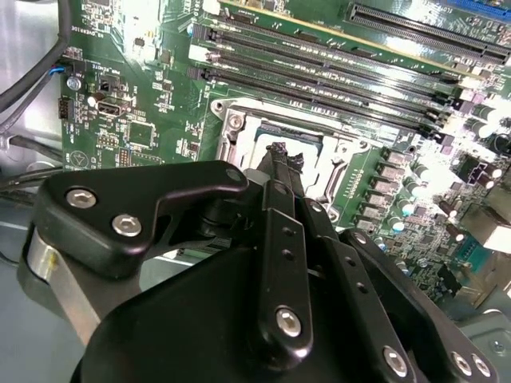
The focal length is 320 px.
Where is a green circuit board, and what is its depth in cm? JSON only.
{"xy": [299, 55], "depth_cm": 17.5}
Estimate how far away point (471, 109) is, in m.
0.174
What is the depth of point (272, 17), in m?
0.165
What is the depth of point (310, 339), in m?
0.061
